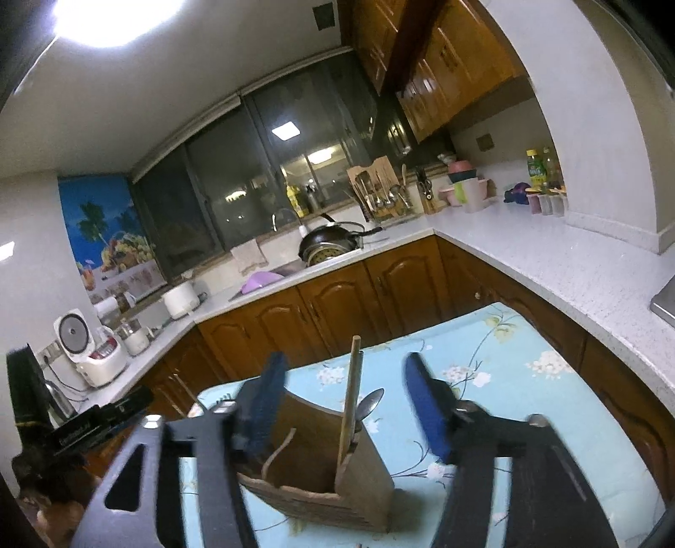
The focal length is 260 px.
Question: Depth of point (264, 92) from the viewer, in cm? Tell me briefly.
Answer: I'd estimate 146.0 cm.

Question: Okay, point (360, 497) versus point (322, 148): which one's closer to the camera? Tell me briefly.
Answer: point (360, 497)

Question: How far away from the viewer does point (479, 133) sit, in cm? Tell me briefly.
Answer: Looks like 113.2 cm.

